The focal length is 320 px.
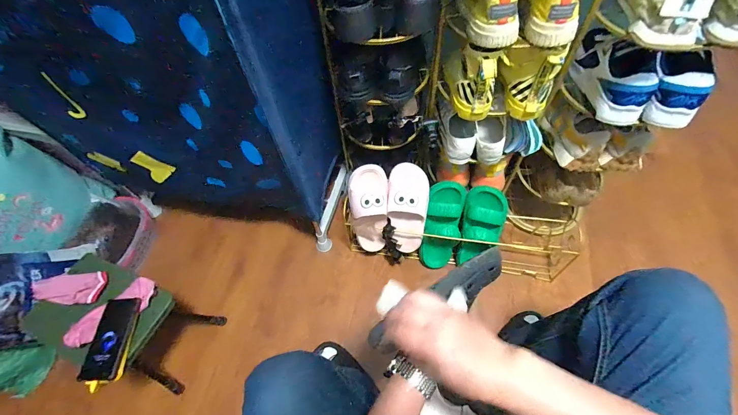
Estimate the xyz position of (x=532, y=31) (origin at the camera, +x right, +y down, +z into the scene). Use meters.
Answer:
(0.281, -0.303, 0.544)

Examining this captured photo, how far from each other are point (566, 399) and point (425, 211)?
0.582 metres

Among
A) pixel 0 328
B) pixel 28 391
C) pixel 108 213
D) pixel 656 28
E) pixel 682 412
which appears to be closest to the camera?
pixel 682 412

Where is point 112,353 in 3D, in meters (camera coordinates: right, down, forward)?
(-0.511, 0.290, 0.629)

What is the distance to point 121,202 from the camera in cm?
101.2

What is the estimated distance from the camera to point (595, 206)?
42.13 inches

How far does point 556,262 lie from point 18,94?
53.26 inches

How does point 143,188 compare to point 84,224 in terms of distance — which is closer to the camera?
point 84,224

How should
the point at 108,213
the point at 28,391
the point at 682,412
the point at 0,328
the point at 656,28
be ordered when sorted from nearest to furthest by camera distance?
1. the point at 682,412
2. the point at 656,28
3. the point at 0,328
4. the point at 28,391
5. the point at 108,213

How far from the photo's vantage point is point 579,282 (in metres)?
0.940

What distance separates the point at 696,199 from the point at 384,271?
3.374 ft

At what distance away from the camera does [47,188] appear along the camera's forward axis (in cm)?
88.2

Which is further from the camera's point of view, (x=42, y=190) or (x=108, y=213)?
(x=108, y=213)

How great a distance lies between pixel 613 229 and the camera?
103.2 centimetres

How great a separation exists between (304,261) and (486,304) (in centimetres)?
57.6

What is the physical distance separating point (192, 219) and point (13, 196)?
0.420 m

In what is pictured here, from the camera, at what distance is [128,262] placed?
944 millimetres

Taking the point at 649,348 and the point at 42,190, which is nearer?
the point at 649,348

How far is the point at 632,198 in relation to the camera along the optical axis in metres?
1.061

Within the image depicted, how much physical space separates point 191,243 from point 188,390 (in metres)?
0.430

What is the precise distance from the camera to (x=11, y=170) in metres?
0.822

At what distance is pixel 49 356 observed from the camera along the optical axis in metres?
0.800

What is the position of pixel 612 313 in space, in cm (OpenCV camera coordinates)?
(36.2, 15.7, 46.9)
